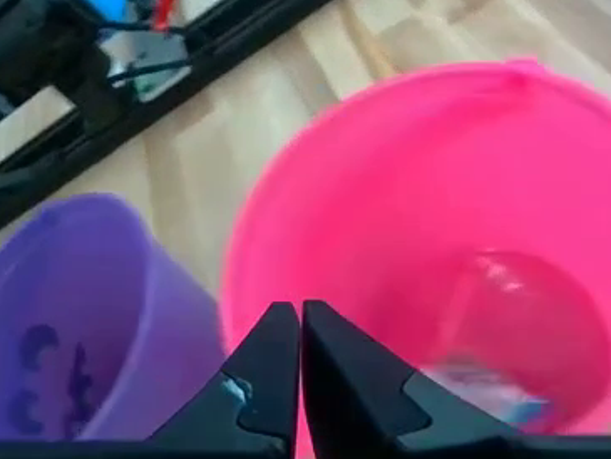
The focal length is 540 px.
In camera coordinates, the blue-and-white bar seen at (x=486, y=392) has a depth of 248 mm.
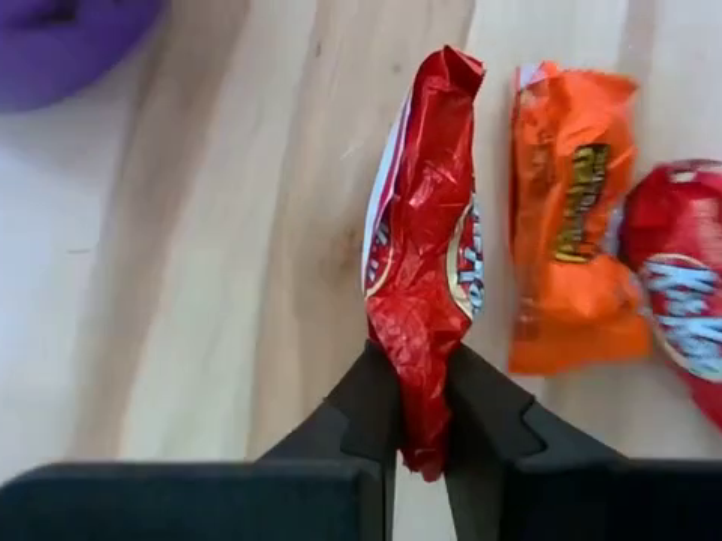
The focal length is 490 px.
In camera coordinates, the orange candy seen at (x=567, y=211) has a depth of 118 mm.
